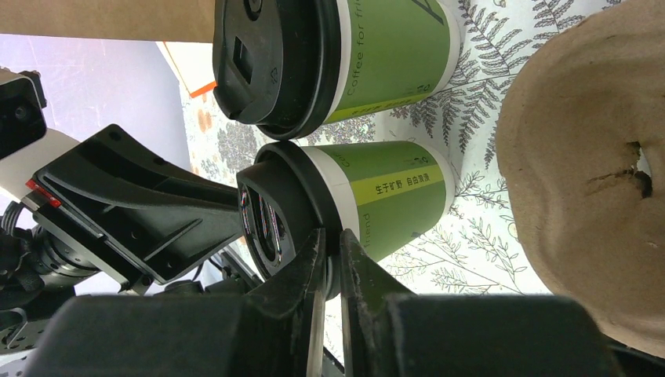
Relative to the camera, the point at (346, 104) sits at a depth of 15.5 cm.
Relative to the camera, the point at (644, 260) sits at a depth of 12.2 cm.
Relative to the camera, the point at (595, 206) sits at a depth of 12.2 cm.
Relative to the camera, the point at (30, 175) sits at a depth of 20.3 cm.
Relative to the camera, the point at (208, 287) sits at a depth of 58.2 cm.
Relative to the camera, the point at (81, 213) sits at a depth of 20.1 cm.
